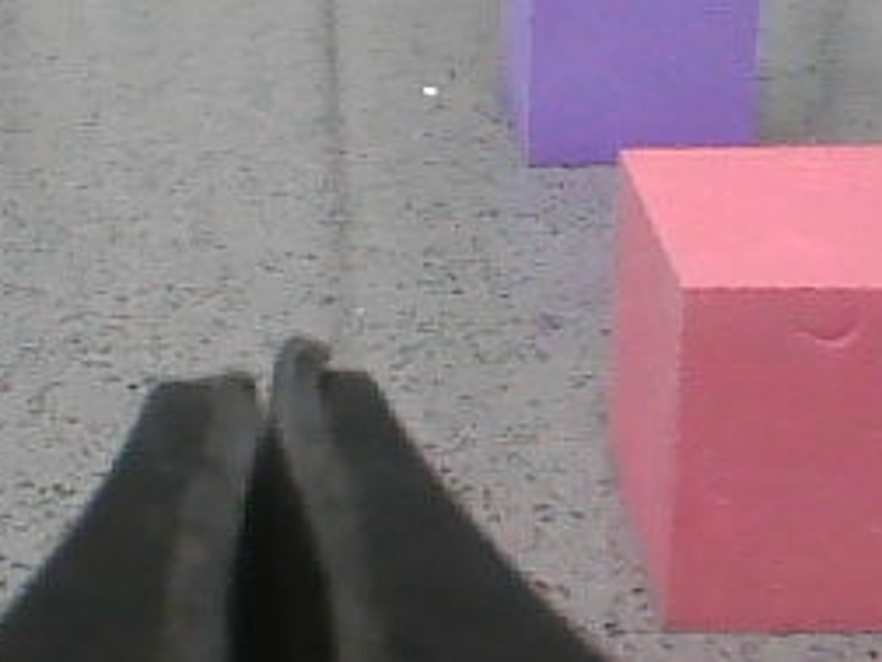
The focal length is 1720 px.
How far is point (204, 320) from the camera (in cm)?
38.9
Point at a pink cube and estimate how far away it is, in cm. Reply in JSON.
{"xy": [852, 327], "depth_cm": 25.9}
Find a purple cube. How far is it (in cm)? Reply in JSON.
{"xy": [631, 1], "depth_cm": 45.3}
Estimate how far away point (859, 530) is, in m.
0.271
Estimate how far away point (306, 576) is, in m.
0.092
